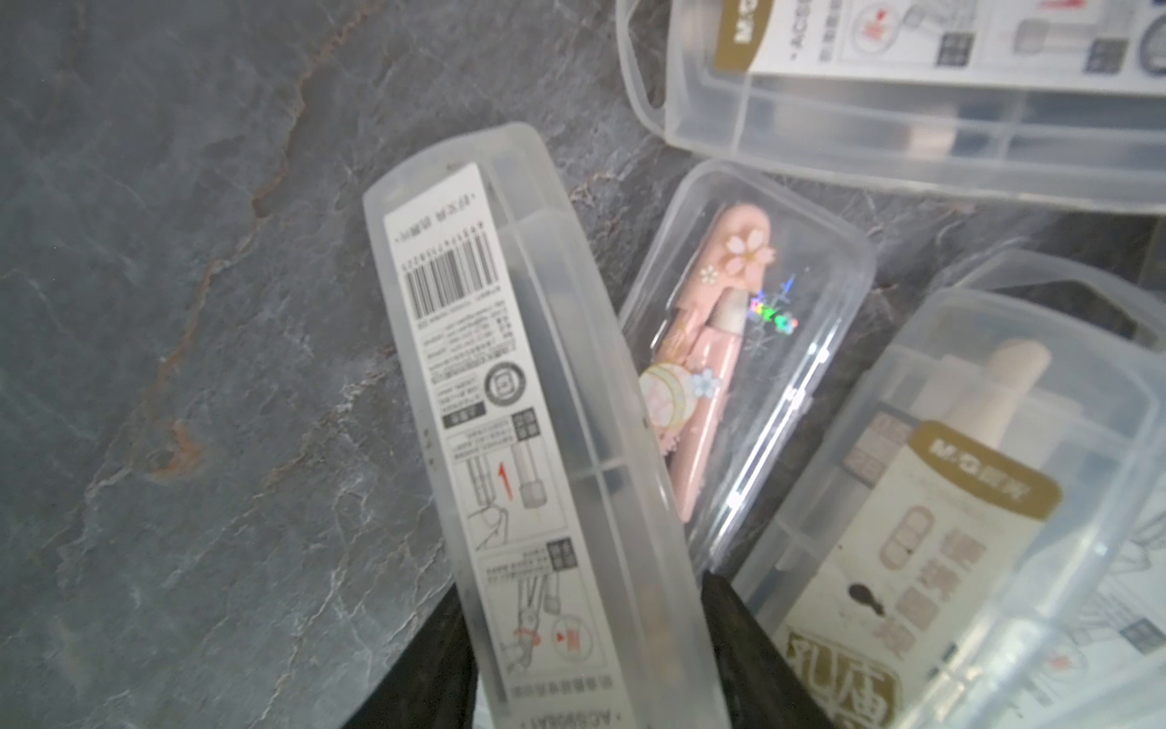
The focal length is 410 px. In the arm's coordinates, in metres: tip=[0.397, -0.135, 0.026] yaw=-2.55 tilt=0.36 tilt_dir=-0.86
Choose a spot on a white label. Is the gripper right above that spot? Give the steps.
White label: pixel (552, 641)
Spot straight below the gripper: (593, 590)
Error right in the image: about -0.006 m
Error up in the image: about 0.005 m (as if seen from straight overhead; perspective puts the point's pixel below the landing spot)
Image right, in the arm's axes = (cos(yaw), sin(yaw)) = (cos(-2.55), sin(-2.55)) = (-0.830, -0.558)
Image up, in the arm's axes = (-sin(yaw), cos(yaw)) = (0.558, -0.830)
Move = error right * image right + error up * image up = -0.006 * (-0.830, -0.558) + 0.005 * (0.558, -0.830) = (0.008, -0.001) m
Goal = tip + move = (0.397, -0.135) + (0.008, -0.001) = (0.405, -0.136) m
Length of the move = sqrt(0.008^2 + (-0.001)^2) = 0.008 m
Lined up (within 0.02 m)? 0.008 < 0.02, so yes
